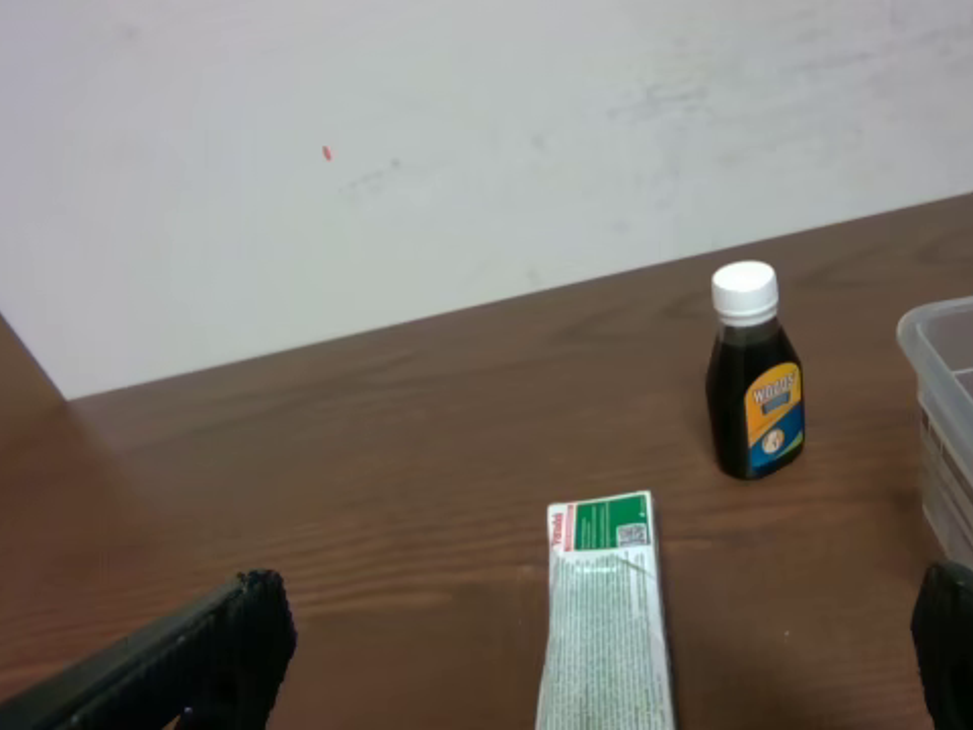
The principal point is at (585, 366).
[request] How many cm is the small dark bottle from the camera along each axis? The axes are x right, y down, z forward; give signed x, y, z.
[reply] 8.1, 0.0, 31.6
